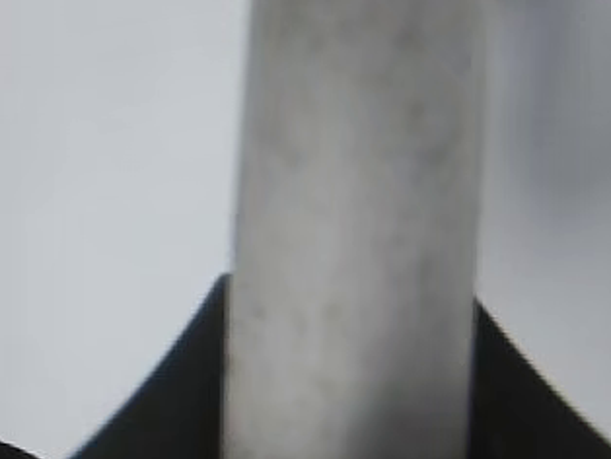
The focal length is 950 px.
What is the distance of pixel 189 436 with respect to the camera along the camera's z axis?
86 millimetres

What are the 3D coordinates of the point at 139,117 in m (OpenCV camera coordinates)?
(-0.045, -0.030, 0.259)

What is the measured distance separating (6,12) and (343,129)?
0.186 m

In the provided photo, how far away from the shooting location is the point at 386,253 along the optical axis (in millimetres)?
89

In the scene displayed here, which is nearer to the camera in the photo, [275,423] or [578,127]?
[275,423]

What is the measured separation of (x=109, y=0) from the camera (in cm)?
24.5

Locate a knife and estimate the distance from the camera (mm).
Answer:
[351,104], 88 mm

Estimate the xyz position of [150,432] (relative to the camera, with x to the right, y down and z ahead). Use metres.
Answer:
(-0.014, 0.018, 0.087)

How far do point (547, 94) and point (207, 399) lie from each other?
6.96 inches

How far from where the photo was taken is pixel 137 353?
0.960ft

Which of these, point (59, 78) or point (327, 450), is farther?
point (59, 78)

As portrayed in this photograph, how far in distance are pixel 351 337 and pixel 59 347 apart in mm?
221

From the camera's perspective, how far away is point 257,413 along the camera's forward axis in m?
0.091

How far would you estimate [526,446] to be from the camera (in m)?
0.082

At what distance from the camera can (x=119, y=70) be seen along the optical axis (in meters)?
0.254

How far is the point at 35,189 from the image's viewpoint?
0.271 m

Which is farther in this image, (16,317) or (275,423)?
(16,317)

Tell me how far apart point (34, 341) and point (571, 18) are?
0.593 feet
